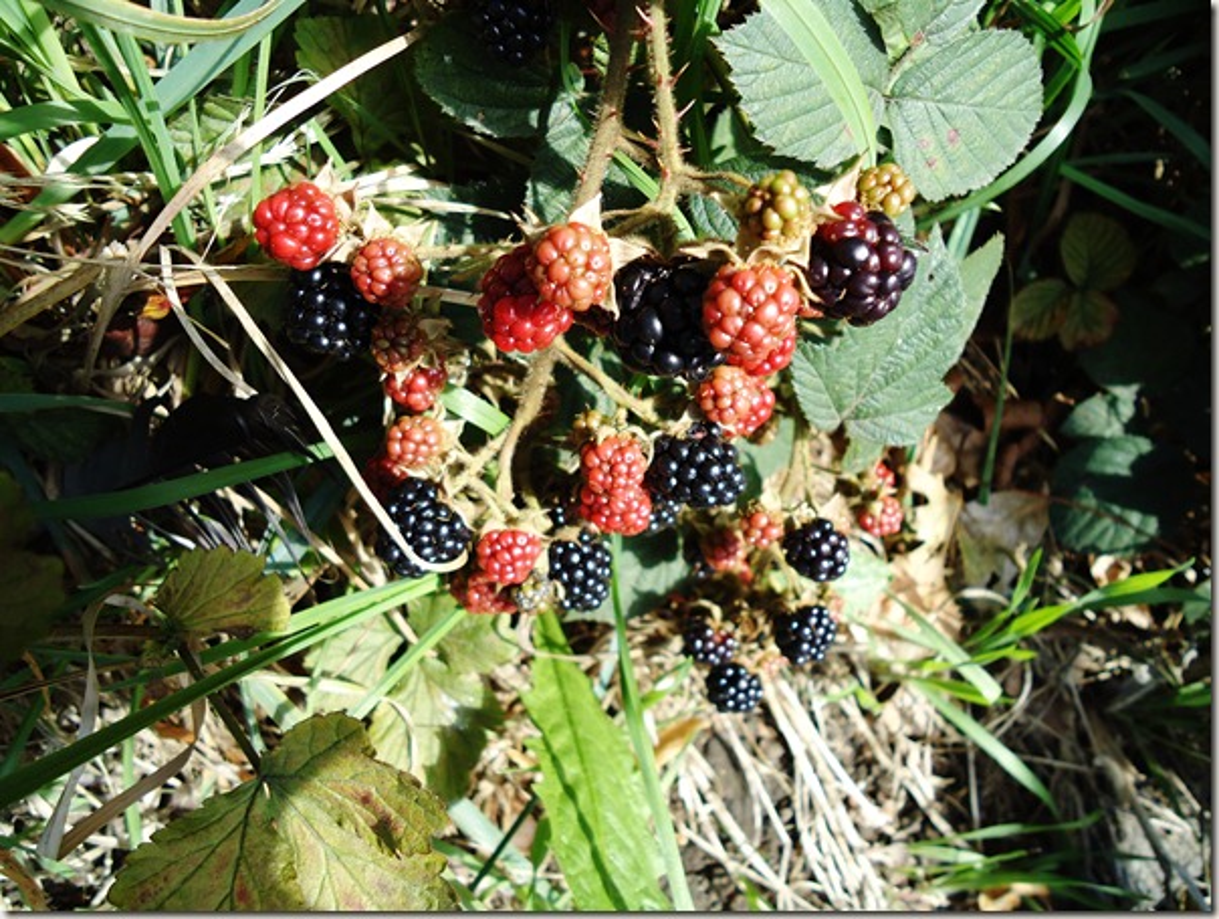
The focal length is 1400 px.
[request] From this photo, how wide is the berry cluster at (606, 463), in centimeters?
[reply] 9.8 centimeters
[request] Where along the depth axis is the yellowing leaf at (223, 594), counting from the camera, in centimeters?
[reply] 27.7 centimeters
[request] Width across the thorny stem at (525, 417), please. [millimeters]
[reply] 4 millimeters
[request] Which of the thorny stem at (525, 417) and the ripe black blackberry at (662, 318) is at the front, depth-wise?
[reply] the ripe black blackberry
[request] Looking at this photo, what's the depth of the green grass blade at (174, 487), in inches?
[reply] 11.1 inches
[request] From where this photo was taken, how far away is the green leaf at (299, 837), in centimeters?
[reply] 27.5 centimeters
